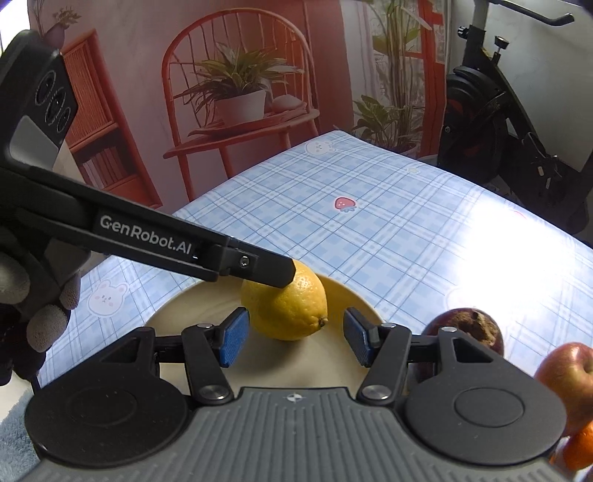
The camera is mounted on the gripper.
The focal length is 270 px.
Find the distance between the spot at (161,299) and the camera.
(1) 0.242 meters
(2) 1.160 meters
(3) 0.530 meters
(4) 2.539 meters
1
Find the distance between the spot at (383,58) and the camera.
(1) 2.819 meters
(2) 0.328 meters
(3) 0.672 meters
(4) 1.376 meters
3
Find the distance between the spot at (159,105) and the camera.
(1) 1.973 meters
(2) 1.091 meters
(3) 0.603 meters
3
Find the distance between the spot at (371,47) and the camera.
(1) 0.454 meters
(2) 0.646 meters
2
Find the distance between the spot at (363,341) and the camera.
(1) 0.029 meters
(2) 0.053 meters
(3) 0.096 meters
3
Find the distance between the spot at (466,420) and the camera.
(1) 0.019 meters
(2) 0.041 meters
2
